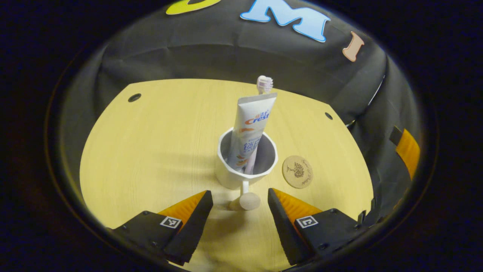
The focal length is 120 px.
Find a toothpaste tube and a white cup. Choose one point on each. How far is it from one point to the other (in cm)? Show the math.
Toothpaste tube: pixel (255, 105), depth: about 11.2 cm
White cup: pixel (230, 178), depth: about 16.1 cm
Offset in the image plane: about 10.3 cm
Depth offset = 16.1 - 11.2 = 4.9 cm
Total distance = sqrt(offset in the image plane^2 + depth offset^2) = sqrt(10.3^2 + 4.9^2) = 11.4 cm
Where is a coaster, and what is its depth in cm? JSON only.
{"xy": [297, 171], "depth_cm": 28.3}
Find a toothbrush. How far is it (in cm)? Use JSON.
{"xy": [264, 81], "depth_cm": 12.2}
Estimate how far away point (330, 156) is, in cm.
35.2
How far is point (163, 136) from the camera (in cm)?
25.9
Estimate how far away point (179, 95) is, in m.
0.37
